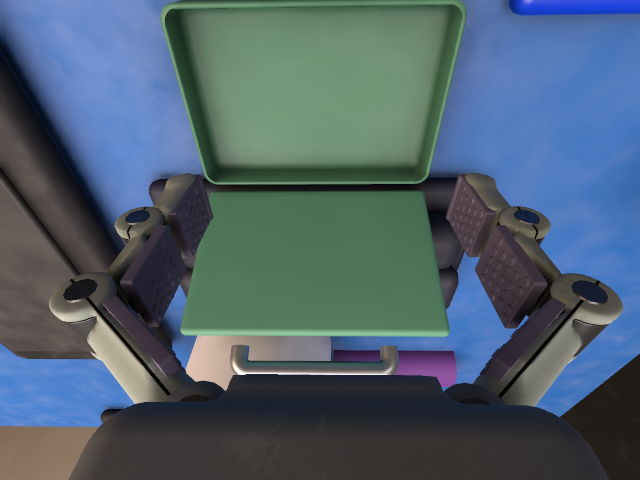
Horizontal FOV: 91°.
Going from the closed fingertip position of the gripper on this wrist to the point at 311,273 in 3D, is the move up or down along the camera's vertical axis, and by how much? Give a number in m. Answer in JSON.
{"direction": "down", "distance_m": 0.044}

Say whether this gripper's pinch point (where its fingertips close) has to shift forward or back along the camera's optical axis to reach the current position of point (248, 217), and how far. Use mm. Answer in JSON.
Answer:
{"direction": "forward", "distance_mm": 109}

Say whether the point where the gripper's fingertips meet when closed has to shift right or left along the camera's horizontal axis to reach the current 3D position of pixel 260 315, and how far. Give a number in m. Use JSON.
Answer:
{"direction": "left", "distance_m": 0.044}

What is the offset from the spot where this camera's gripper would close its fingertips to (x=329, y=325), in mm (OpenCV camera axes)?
(2, 76, 67)

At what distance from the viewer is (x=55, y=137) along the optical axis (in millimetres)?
263

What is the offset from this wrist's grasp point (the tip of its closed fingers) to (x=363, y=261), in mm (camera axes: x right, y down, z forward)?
(27, 35, 89)

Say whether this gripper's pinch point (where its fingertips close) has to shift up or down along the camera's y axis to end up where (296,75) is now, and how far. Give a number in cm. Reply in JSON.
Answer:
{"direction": "up", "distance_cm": 9.9}

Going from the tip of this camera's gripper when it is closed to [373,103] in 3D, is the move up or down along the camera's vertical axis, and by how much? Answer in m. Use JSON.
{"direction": "up", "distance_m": 0.084}

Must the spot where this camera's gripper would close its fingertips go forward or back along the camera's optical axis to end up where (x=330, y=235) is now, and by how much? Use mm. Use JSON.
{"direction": "forward", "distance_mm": 100}

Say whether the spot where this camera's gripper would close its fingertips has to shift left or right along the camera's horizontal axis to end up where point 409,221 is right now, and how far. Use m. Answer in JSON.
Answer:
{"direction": "right", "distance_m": 0.065}

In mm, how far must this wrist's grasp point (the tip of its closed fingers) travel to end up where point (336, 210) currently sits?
111

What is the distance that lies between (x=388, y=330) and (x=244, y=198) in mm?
150

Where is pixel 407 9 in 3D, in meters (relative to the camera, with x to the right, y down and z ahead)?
(0.056, -0.147, 0.200)

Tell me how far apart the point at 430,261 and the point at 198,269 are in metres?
0.17

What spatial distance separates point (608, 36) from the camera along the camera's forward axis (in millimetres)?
211

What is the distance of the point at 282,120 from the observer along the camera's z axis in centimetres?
24.8

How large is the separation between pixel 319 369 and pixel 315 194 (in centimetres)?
13.3

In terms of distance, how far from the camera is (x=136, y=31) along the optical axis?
213mm

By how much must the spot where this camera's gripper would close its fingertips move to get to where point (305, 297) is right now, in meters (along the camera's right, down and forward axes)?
(-0.014, 0.059, 0.077)

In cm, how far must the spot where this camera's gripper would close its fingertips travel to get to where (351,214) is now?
11.1
